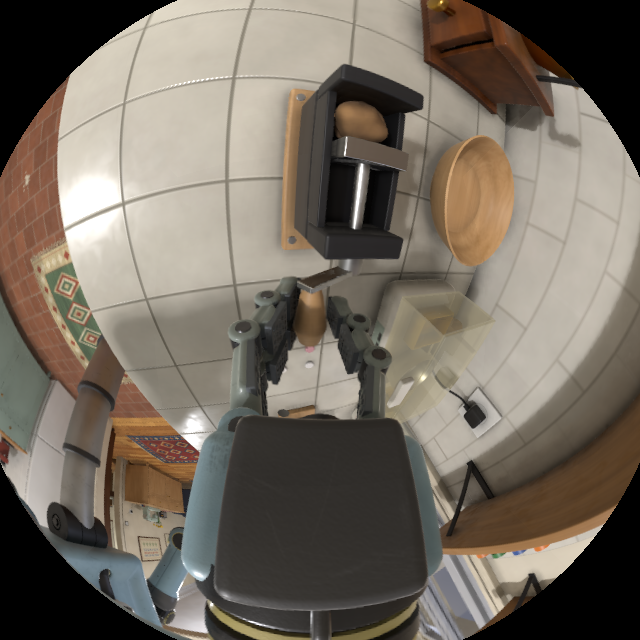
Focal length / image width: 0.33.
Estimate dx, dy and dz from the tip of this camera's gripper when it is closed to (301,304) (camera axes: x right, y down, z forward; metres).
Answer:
(-0.006, -0.003, -0.026)

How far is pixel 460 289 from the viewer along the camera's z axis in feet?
1.06

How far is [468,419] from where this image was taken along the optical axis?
313 millimetres

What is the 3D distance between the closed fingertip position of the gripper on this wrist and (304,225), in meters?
0.06

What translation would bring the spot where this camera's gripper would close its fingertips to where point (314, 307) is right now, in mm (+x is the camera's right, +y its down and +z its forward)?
(1, -1, -27)

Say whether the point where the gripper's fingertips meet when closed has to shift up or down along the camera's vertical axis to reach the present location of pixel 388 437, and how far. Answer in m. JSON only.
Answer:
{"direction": "down", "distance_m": 0.026}

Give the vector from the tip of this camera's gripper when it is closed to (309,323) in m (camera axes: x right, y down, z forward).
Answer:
(-0.002, 0.008, -0.023)

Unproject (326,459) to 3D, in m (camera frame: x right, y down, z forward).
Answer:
(0.001, 0.022, 0.029)

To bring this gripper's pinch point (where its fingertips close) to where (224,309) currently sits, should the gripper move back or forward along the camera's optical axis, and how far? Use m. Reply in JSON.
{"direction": "forward", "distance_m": 0.061}

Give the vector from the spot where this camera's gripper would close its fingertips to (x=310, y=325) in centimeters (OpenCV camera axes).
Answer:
(-0.1, 0.9, -2.3)

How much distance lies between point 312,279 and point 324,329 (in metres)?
0.03

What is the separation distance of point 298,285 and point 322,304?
1.8 cm

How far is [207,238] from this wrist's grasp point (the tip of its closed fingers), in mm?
117

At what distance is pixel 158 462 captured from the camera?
218.5 centimetres

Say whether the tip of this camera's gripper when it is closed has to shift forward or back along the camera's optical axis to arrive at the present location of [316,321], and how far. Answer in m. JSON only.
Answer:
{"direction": "back", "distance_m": 0.023}

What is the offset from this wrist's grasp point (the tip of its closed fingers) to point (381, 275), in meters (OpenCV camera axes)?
(0.079, -0.049, 0.101)

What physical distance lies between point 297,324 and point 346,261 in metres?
0.05

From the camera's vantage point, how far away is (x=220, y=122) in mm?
102

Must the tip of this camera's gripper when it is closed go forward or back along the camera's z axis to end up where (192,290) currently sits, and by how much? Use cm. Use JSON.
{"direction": "forward", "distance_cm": 3.6}

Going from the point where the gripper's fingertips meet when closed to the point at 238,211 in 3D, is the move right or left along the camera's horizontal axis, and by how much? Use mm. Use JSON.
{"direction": "left", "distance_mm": 66}
